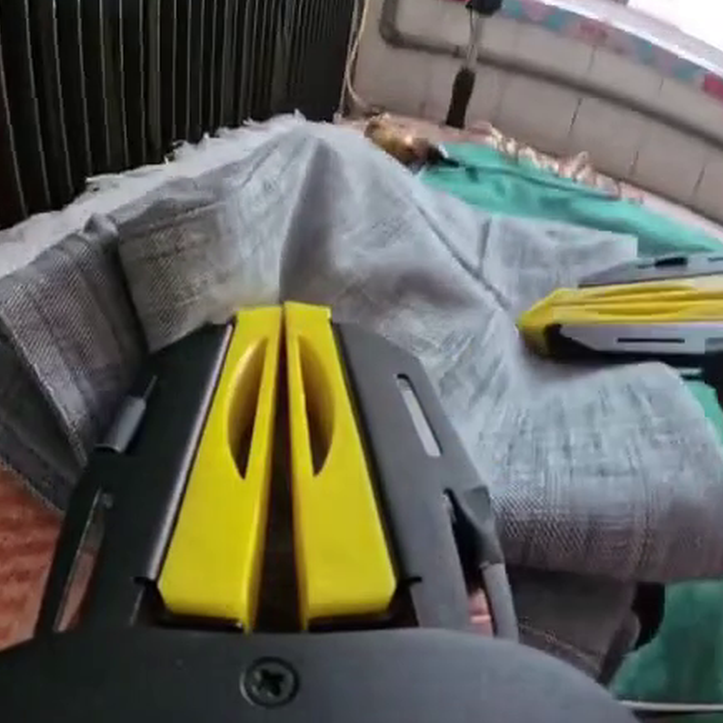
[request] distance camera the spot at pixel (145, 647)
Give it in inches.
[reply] 1.9
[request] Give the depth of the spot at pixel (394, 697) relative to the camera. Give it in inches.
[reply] 1.9
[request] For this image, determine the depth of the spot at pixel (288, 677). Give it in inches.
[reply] 2.0
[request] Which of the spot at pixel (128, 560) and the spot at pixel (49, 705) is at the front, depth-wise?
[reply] spot at pixel (49, 705)
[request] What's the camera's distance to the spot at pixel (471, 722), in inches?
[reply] 1.8
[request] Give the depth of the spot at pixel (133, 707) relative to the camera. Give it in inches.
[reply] 1.7
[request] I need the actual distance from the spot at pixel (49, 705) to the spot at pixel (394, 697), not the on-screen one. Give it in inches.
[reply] 1.6
